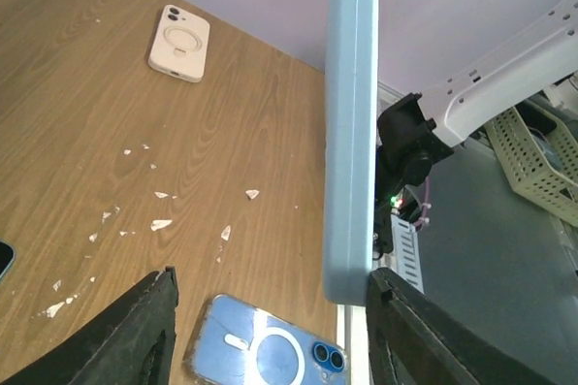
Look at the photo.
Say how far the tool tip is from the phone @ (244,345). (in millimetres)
276 millimetres
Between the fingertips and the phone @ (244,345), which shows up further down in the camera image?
the phone @ (244,345)
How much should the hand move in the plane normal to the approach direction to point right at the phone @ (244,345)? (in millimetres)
left: 20 millimetres / down: 224 millimetres
